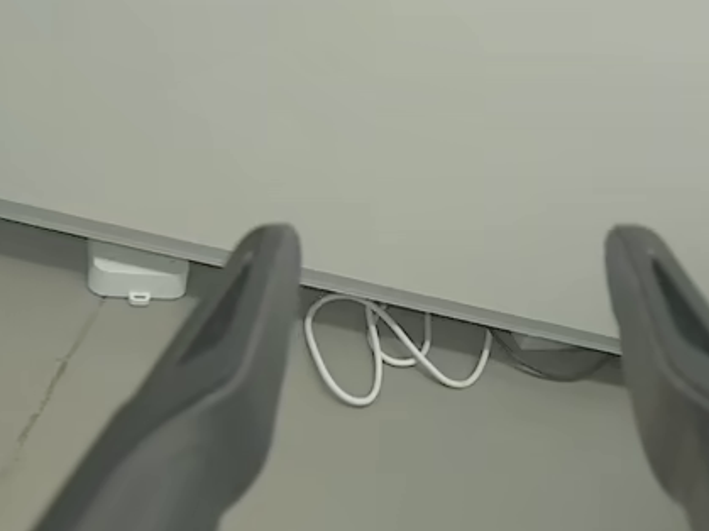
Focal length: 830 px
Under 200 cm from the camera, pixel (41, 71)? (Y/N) Y
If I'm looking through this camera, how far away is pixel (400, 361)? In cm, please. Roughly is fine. 88 cm
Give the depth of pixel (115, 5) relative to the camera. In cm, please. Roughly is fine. 69 cm
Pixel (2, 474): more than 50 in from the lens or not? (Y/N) N
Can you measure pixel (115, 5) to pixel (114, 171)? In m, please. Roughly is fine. 0.16 m
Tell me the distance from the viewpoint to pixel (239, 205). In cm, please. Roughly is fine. 79 cm
